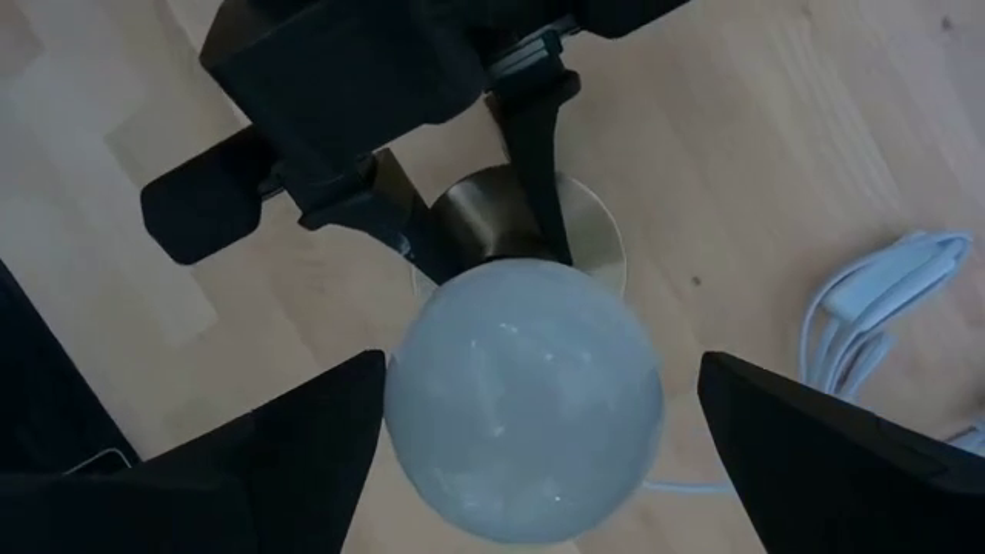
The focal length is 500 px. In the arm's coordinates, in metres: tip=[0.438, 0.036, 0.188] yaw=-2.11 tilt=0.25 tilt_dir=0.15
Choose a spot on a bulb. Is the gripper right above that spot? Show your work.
Bulb: at (524, 397)
Going straight down, the gripper lands at: (544, 364)
Offset right in the image ≈ -0.003 m
Offset up in the image ≈ -0.003 m
Image right, in the arm's axes = (cos(yaw), sin(yaw)) = (cos(-2.11), sin(-2.11)) = (-0.513, -0.858)
Image up, in the arm's axes = (-sin(yaw), cos(yaw)) = (0.858, -0.513)
Move = offset right × image right + offset up × image up = -0.003 × (-0.513, -0.858) + (-0.003) × (0.858, -0.513) = (-0.001, 0.004) m
New position = tip + move = (0.438, 0.036) + (-0.001, 0.004) = (0.437, 0.040) m
Length of the move = √((-0.001)² + 0.004²) = 0.004 m
Lined up (within 0.02 m)? 0.004 < 0.02, so yes
